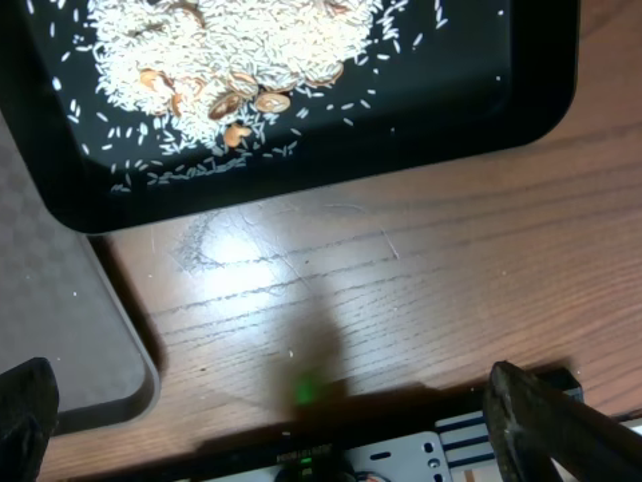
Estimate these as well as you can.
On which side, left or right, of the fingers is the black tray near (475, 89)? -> right
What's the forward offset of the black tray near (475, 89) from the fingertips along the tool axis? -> around 17.9 centimetres
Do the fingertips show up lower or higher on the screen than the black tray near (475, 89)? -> lower
